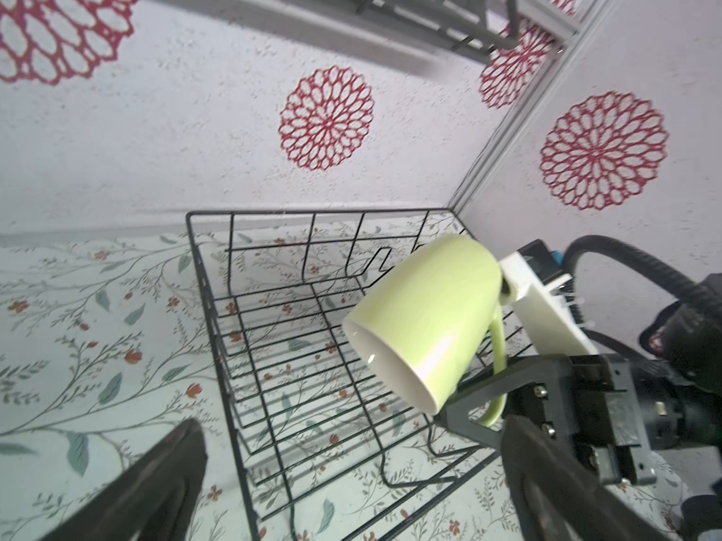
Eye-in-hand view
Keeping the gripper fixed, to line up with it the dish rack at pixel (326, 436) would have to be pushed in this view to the right.
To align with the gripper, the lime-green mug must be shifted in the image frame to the left.
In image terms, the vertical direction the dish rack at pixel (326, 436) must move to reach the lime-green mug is up.
